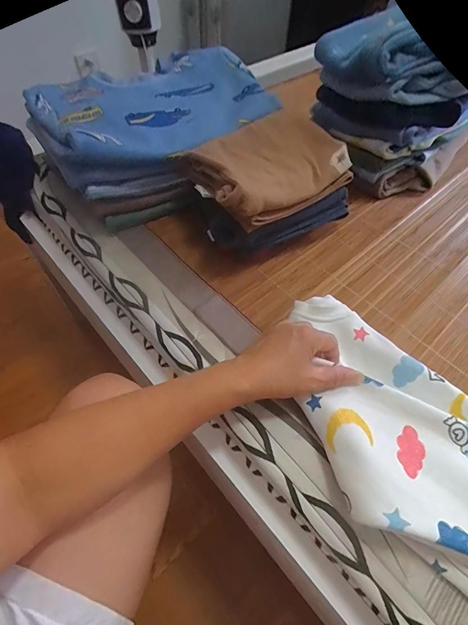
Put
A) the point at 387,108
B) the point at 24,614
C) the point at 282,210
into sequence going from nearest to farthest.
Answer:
the point at 24,614
the point at 282,210
the point at 387,108

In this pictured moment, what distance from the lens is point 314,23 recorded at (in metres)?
1.279

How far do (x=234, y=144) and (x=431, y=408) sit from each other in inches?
15.85

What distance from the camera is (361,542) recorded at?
0.313 m

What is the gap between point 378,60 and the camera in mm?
455

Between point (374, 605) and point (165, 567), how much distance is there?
1.549 feet

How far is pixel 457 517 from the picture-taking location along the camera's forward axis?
0.990 ft

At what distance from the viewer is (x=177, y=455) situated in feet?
2.540

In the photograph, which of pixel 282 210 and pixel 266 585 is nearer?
pixel 282 210

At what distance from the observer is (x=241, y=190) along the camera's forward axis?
0.391 m

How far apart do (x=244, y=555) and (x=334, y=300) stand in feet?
1.801

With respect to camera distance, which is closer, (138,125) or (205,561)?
(138,125)

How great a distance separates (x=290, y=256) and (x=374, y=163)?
229mm

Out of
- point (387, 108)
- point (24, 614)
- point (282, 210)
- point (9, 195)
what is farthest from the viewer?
point (9, 195)

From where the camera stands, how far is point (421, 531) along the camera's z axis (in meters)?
0.283

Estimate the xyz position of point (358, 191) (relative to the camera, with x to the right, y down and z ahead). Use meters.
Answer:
(0.217, -0.210, 0.600)

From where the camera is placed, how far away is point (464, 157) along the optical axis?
0.681 metres

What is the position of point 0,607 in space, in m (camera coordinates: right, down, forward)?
(-0.191, 0.240, 0.281)

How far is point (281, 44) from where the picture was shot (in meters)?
1.334

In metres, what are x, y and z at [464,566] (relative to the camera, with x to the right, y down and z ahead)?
(0.198, 0.218, 0.296)

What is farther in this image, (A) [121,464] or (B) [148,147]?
(B) [148,147]

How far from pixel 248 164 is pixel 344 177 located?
0.145 metres

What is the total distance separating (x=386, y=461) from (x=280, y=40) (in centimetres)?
154.4
